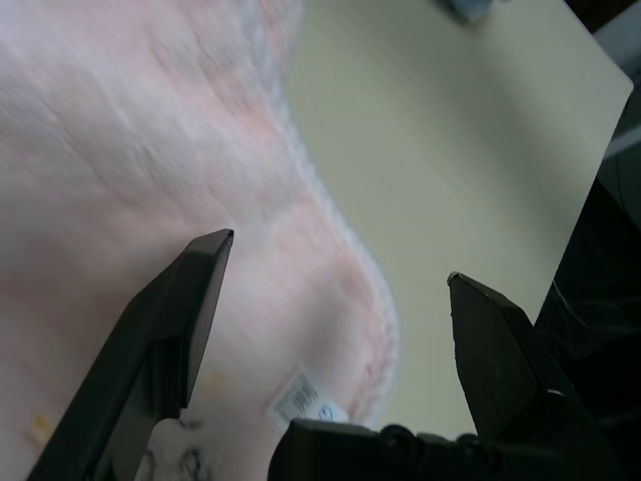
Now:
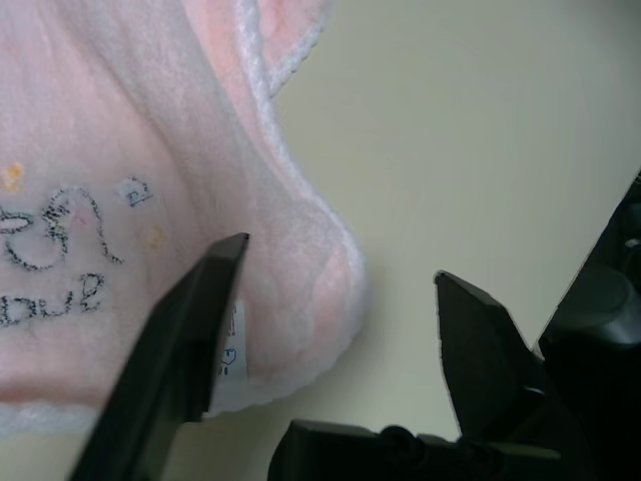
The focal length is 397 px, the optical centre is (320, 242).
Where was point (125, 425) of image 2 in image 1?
on the gripper
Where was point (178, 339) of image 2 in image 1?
on the gripper
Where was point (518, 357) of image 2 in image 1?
on the gripper
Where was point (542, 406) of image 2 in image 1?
on the gripper
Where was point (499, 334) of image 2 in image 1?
on the gripper
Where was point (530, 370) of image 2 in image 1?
on the gripper
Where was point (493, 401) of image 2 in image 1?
on the gripper
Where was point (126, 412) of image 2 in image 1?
on the gripper
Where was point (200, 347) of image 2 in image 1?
on the gripper
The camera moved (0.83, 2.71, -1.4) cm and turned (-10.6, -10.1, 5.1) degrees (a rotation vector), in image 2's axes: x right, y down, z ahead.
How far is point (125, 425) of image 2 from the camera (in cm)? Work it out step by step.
Same point in image 1: it moves with the camera, so can't triangulate
Depth by eye: about 6.3 cm
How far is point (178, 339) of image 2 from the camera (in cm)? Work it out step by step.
Same point in image 1: it moves with the camera, so can't triangulate
Depth by eye: about 8.0 cm
